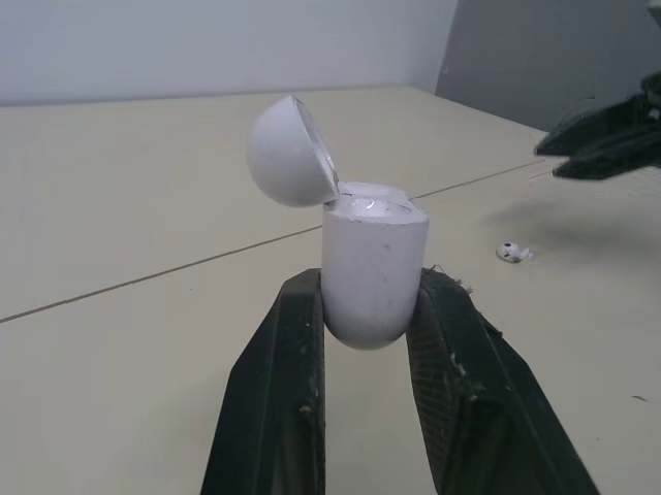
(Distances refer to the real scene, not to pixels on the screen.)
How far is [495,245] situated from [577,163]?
84 mm

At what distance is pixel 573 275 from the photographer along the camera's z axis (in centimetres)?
30.2

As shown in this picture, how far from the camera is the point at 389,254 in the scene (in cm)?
7.4

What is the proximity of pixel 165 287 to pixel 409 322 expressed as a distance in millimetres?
199

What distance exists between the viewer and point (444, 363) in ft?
0.214

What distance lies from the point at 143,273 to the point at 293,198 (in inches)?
8.05

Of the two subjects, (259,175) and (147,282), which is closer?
(259,175)

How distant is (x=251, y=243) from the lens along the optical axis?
28.7 centimetres

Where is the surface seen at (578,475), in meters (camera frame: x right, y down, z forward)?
(0.034, 0.031, 0.055)

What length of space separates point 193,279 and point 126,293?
1.51 inches

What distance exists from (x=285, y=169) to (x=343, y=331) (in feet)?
0.111

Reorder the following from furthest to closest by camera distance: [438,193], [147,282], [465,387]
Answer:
[438,193], [147,282], [465,387]

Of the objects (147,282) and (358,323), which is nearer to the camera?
(358,323)

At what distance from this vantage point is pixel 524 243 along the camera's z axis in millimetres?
334

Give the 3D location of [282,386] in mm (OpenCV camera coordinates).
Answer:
(-7, 21, 61)

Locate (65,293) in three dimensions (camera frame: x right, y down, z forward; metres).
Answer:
(-0.154, 0.026, 0.234)

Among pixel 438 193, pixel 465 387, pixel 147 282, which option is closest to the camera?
pixel 465 387

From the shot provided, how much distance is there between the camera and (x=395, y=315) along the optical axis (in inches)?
3.09

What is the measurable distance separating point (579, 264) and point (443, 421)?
1.009 feet

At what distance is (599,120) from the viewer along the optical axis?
0.913ft

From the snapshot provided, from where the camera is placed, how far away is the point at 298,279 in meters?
0.082

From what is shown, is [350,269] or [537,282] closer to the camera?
[350,269]

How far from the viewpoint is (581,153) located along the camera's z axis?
0.284m
